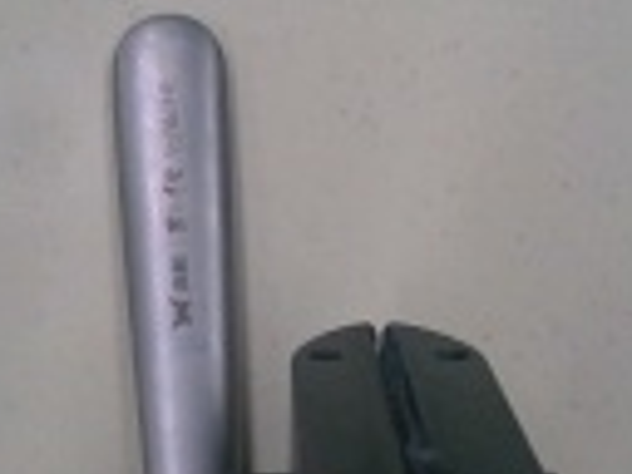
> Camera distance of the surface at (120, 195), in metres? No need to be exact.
0.13 metres
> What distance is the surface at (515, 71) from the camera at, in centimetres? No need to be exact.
14 centimetres
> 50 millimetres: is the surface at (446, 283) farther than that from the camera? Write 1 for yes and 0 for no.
1
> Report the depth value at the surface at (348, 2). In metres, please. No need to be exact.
0.14 metres
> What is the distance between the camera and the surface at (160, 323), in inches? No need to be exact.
5 inches
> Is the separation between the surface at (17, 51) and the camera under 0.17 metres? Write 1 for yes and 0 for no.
1
